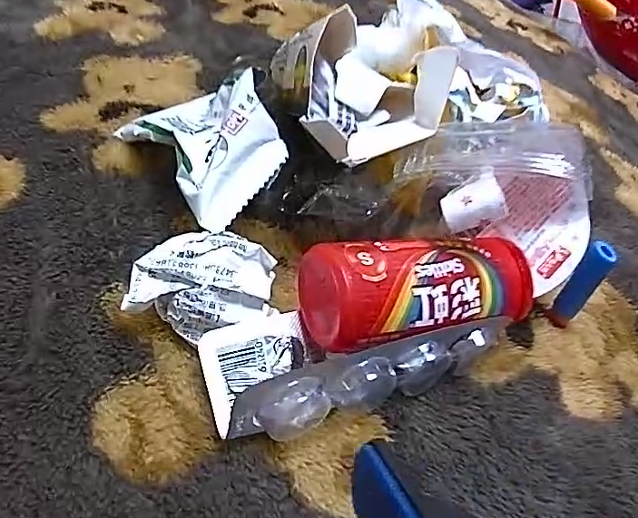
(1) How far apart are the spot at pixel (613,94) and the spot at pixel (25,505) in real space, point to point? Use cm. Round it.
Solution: approximately 55 cm
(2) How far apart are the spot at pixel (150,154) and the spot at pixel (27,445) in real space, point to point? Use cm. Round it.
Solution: approximately 15 cm
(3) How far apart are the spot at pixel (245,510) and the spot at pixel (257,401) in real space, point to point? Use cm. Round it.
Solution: approximately 3 cm
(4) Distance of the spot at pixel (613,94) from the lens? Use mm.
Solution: approximately 470 mm
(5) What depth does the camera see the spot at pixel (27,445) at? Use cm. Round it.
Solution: approximately 15 cm
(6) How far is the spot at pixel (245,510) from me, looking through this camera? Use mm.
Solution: approximately 152 mm
